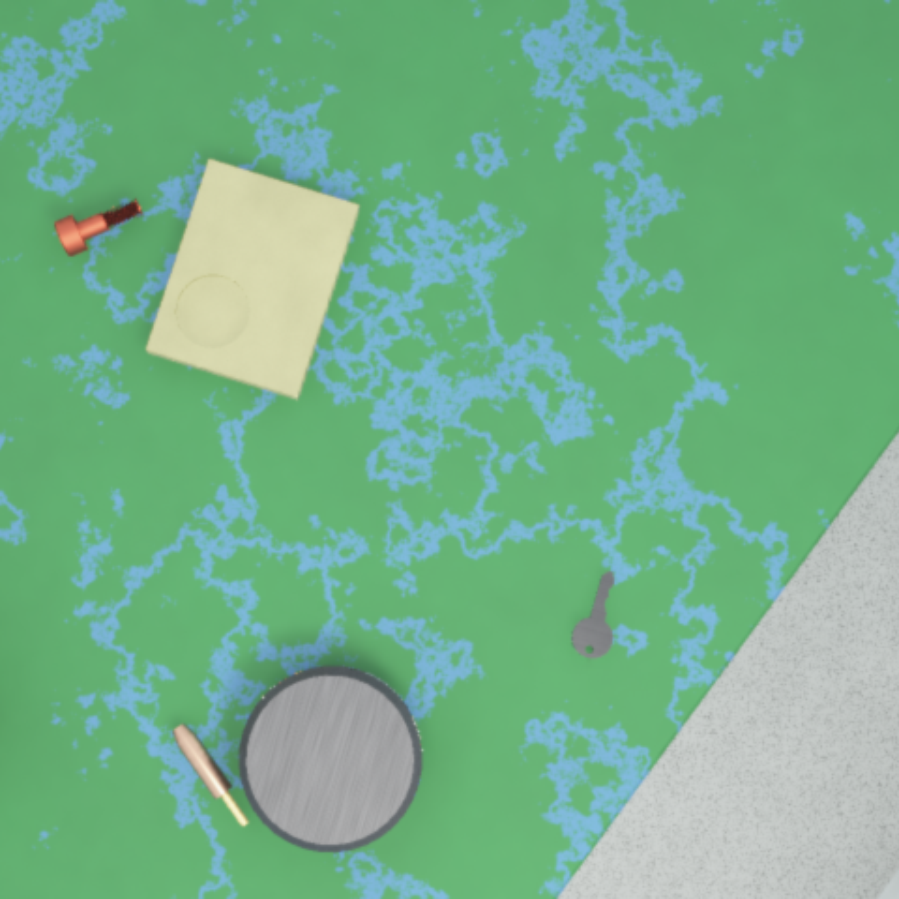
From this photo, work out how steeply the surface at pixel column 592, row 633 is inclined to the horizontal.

Approx. 0°.

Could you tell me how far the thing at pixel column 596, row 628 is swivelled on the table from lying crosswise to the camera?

Approx. 83°.

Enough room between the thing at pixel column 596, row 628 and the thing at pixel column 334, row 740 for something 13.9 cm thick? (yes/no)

No.

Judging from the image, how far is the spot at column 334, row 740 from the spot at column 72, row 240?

Approx. 27.1 cm.

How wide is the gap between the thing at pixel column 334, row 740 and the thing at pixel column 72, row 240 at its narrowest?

Approx. 22.9 cm.

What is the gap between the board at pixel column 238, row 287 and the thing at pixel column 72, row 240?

Approx. 2.2 cm.

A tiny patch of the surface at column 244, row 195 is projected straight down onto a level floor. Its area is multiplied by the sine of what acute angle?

Approx. 90°.

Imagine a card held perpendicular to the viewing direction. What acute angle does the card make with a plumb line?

Approx. 84°.

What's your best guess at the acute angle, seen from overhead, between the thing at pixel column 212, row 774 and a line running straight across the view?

Approx. 54°.

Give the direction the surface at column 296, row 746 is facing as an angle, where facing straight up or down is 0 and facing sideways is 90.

Approx. 0°.

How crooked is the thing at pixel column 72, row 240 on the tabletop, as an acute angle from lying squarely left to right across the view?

Approx. 24°.

